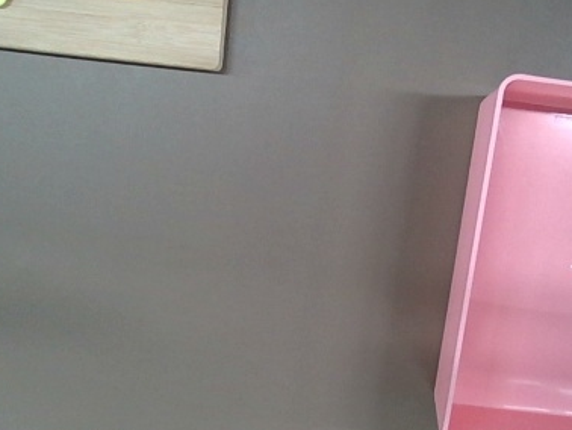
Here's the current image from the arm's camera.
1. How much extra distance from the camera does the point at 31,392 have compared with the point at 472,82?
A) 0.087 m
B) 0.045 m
A
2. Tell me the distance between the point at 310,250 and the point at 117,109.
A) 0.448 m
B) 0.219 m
B
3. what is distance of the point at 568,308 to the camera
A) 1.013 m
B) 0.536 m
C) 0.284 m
B
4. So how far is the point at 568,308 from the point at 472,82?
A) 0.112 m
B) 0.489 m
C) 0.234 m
C
